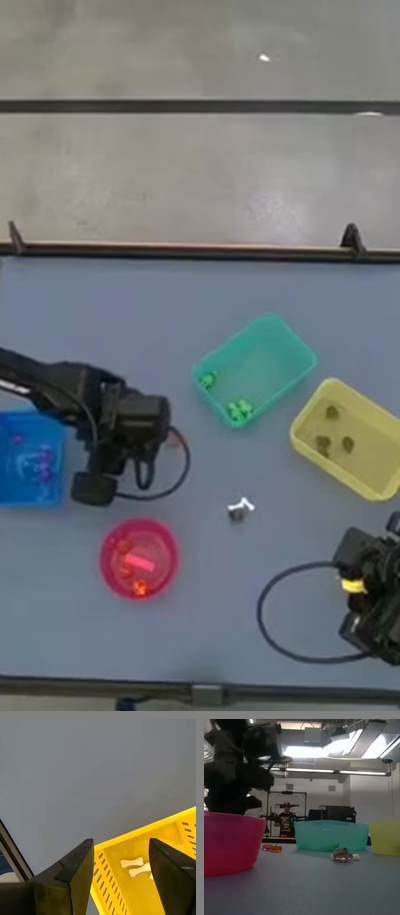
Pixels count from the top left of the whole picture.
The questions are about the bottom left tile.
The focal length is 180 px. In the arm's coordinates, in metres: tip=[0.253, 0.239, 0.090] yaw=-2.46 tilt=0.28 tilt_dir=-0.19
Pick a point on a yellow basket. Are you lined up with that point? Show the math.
Yellow basket: at (164, 832)
Going straight down, the gripper lands at: (128, 834)
Error right in the picture ≈ 0.037 m
Error up in the picture ≈ -0.010 m
Picture right, in the arm's axes = (cos(yaw), sin(yaw)) = (cos(-2.46), sin(-2.46)) = (-0.777, -0.630)
Picture up, in the arm's axes = (-sin(yaw), cos(yaw)) = (0.630, -0.777)
Move = error right * picture right + error up * picture up = 0.037 * (-0.777, -0.630) + (-0.010) * (0.630, -0.777) = (-0.035, -0.016) m
Target = tip + move = (0.253, 0.239) + (-0.035, -0.016) = (0.218, 0.223) m
Length of the move = sqrt((-0.035)^2 + (-0.016)^2) = 0.038 m
Lined up (within 0.02 m)? 0.038 >= 0.02, so no
